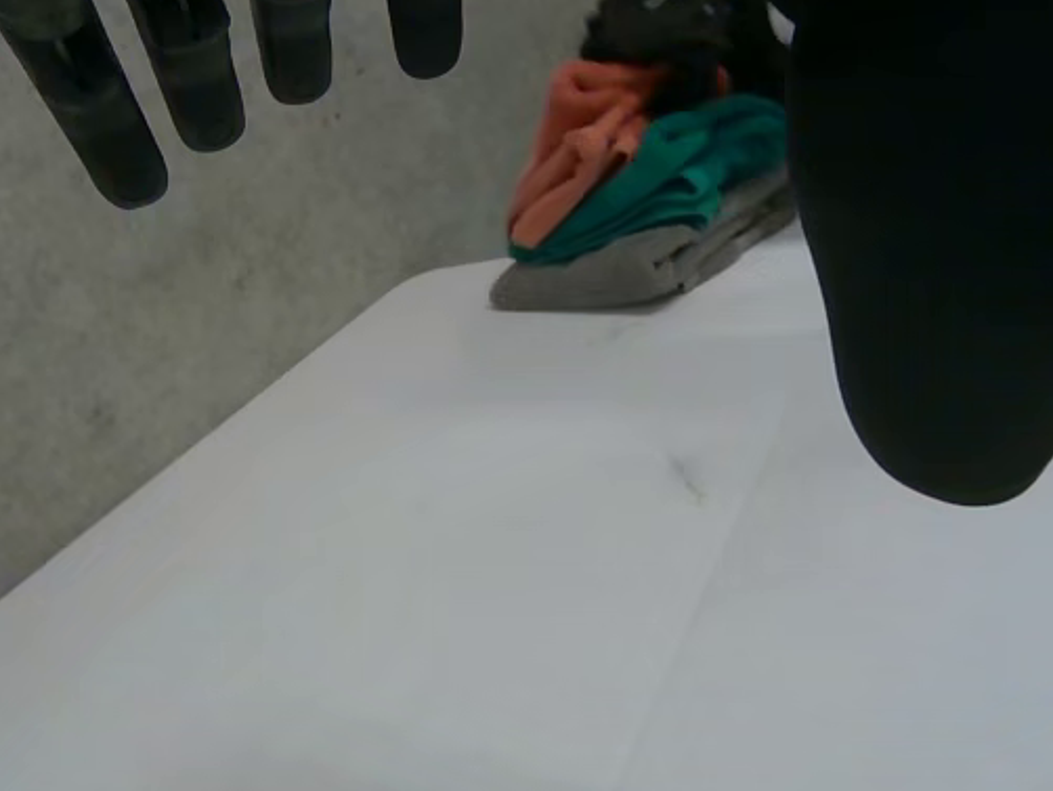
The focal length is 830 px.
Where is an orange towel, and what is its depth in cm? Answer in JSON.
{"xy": [596, 122], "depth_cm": 63.9}
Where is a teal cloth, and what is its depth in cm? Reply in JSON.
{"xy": [703, 150], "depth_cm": 62.3}
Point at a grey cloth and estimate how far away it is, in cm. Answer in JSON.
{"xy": [661, 263], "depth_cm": 61.8}
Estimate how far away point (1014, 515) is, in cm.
33.0
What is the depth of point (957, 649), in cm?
28.7
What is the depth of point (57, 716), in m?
0.46
